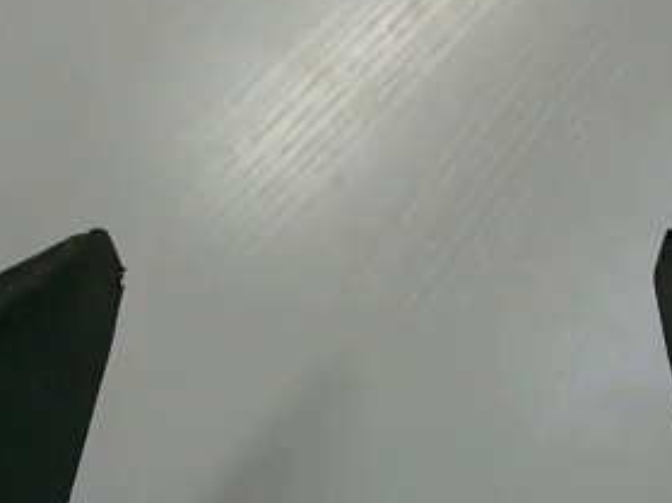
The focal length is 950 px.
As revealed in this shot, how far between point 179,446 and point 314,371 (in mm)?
48

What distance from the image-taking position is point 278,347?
32.1 cm

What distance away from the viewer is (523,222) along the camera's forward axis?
33.9cm

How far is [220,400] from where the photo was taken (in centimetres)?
31.7

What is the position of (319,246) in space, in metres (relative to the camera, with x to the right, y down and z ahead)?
(-0.005, -0.002, 0.325)

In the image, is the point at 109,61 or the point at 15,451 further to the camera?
the point at 109,61

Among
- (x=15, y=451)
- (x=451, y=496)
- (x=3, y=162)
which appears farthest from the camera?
(x=451, y=496)

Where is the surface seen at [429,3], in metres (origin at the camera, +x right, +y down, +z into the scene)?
(0.034, -0.090, 0.335)

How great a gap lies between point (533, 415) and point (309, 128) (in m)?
0.128

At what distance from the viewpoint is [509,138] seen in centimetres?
33.9

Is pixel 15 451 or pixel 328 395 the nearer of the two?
pixel 15 451

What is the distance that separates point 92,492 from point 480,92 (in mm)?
185

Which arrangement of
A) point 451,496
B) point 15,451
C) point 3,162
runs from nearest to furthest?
1. point 15,451
2. point 3,162
3. point 451,496

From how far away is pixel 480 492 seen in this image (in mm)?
332

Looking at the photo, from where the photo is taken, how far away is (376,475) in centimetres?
32.6

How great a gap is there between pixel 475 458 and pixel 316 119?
0.424 ft

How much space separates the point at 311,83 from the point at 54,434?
0.212 metres

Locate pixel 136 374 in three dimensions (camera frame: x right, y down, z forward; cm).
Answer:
(-6.2, 3.8, 31.2)

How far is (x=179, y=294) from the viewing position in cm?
31.5

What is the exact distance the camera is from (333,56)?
32.8 centimetres

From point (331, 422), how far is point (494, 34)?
0.149 m

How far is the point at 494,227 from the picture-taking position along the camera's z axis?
337mm

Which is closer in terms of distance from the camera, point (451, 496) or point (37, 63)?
point (37, 63)
